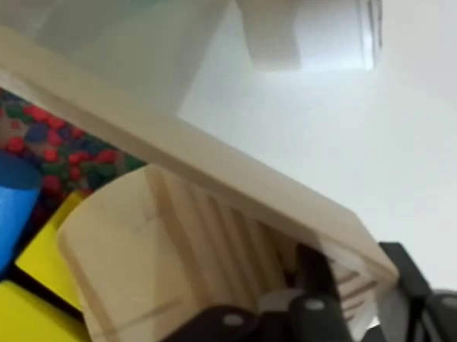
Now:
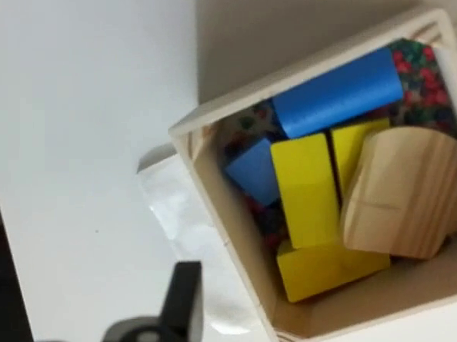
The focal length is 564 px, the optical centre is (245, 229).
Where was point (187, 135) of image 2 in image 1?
out of view
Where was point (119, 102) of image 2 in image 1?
out of view
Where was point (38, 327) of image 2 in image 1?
out of view
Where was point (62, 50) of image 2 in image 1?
out of view
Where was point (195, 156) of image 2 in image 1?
out of view
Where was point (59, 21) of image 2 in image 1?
out of view
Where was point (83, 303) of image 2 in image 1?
out of view
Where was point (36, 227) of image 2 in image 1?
out of view
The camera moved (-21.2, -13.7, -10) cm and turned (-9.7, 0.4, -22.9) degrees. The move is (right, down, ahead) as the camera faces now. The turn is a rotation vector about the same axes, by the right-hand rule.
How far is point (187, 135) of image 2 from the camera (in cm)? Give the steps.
In image 1: out of view, so can't triangulate
Estimated depth ≈ 26.3 cm
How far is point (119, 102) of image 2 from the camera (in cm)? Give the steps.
In image 1: out of view, so can't triangulate
Estimated depth ≈ 32.4 cm
